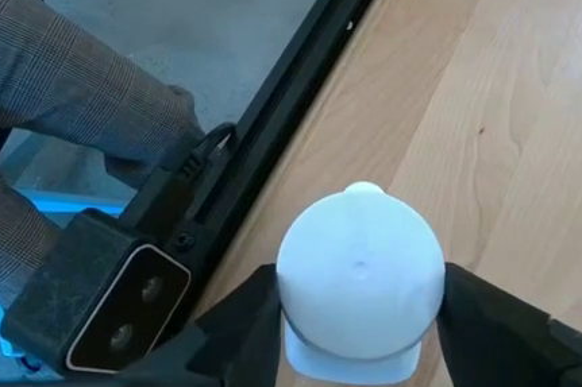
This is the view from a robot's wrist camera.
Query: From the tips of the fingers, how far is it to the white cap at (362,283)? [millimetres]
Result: 9 mm
